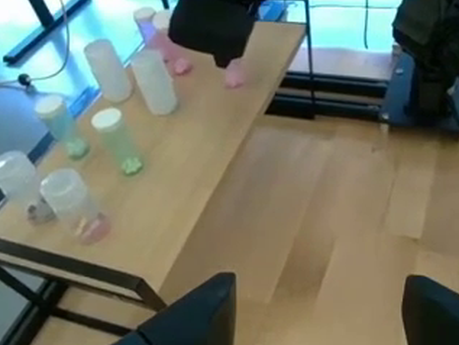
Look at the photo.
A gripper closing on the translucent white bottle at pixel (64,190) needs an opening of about 0.030 meters.
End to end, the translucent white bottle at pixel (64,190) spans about 0.066 meters.
